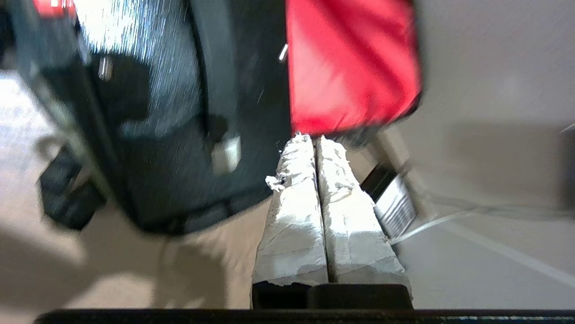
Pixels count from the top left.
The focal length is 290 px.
- Is the camera more than 60 cm away from point (157, 211)?
- no
- Is the camera more than 30 cm away from point (206, 285)?
- yes
- Is the camera more than 20 cm away from point (183, 247)?
- yes
